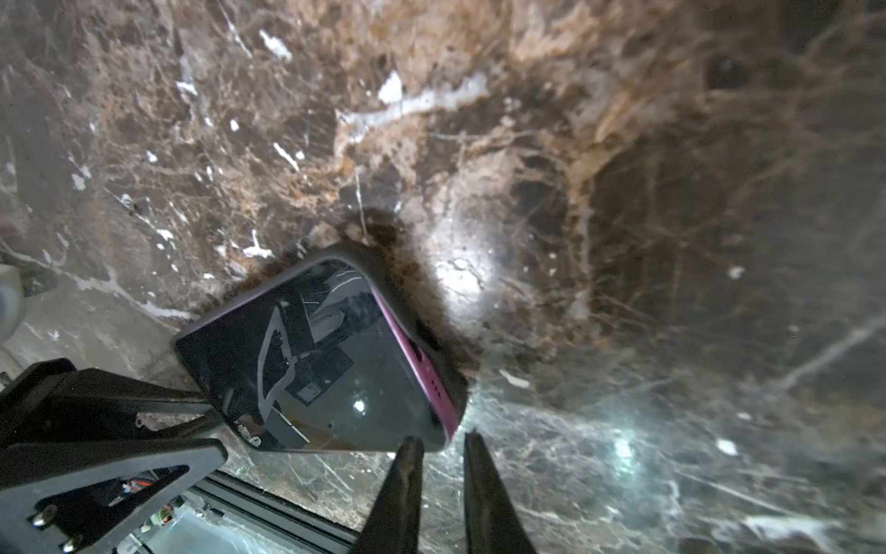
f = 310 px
**Question:** left/right + up/down from the gripper's centerline to the phone at <311, 354>
I need it in centimeters. No need to be exact. Format: JSON Count right and down as positive.
**Answer:** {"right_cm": -5, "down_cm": -1}

**Question:** How far forward must the end effector still travel before its fingertips draw level with the phone at <311, 354> (centimeters)? No need to be exact. Format: JSON
**Answer:** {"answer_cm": 3}

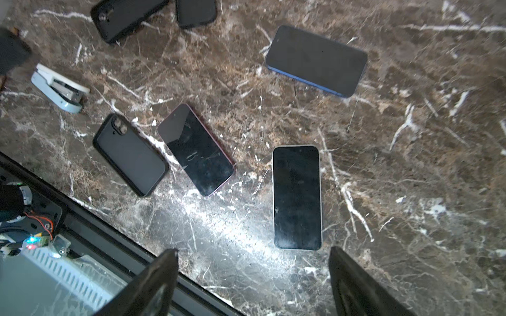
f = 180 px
**Question:** left/right + up/down from the gripper's centerline to the blue-edged phone at <316, 60>
I need it in centimeters. No need to be exact. Format: JSON Count right and down as positive.
**Answer:** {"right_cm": 10, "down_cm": -9}

**Question:** How far forward must the end effector still travel before its fingertips draw level with the blue-edged phone at <316, 60> (centimeters)? No need to be exact. Format: JSON
**Answer:** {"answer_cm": 25}

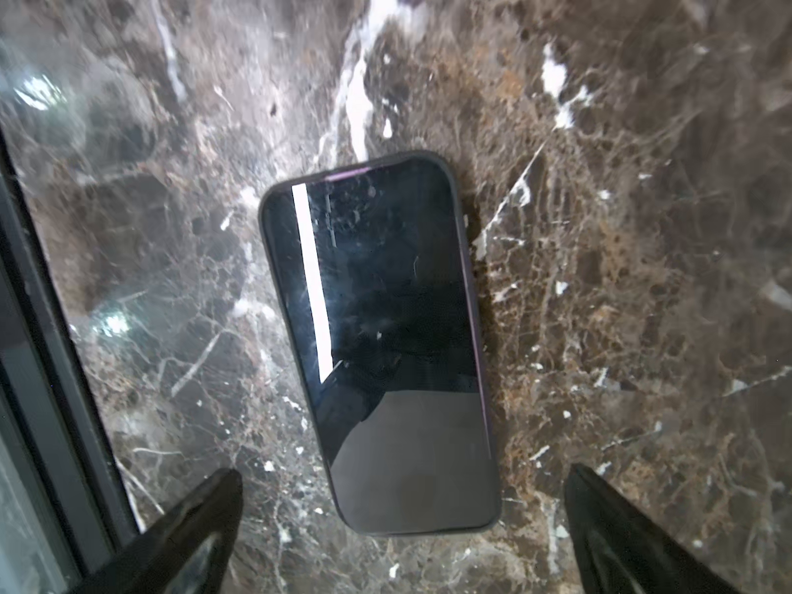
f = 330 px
**Question:** left/right + up/down from the gripper's centerline to the phone at <379, 339>
I need it in centimeters. No need to be exact. Format: JSON Use signs: + is right and down.
**Answer:** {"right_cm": -1, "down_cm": -1}

**Question:** How far forward must the end effector still travel before its fingertips draw level with the phone at <379, 339> (centimeters)? No need to be exact. Format: JSON
**Answer:** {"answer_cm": 5}

